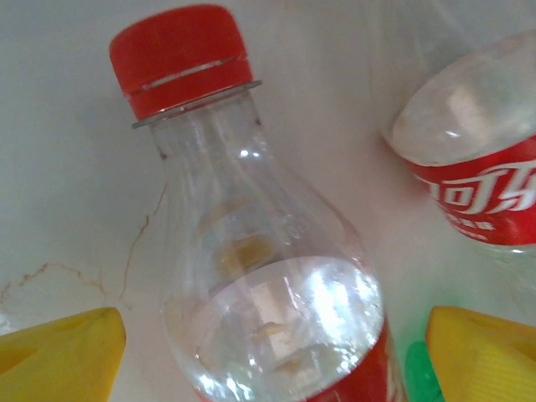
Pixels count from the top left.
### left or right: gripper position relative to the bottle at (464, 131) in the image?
left

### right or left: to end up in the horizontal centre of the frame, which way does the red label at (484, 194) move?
left

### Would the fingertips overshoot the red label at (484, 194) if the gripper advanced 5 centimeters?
Yes

